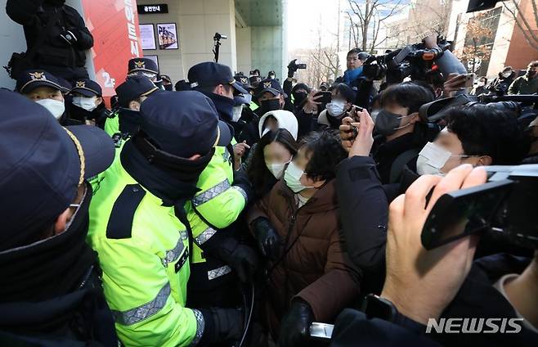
<question>Is the video camera at (489,209)'s width bigger than 60 millimeters?</question>
<answer>Yes.</answer>
<question>Let me know the depth of the camera at (404,62). Answer in a sentence.</question>
<answer>Along the camera's viewing axis, the camera at (404,62) is 1658 millimeters out.</answer>
<question>How far does the camera at (404,62) sit from the white face mask at (433,159)? Answer in a sentence.</question>
<answer>The 3D distance between the white face mask at (433,159) and the camera at (404,62) comes to 851 millimeters.</answer>
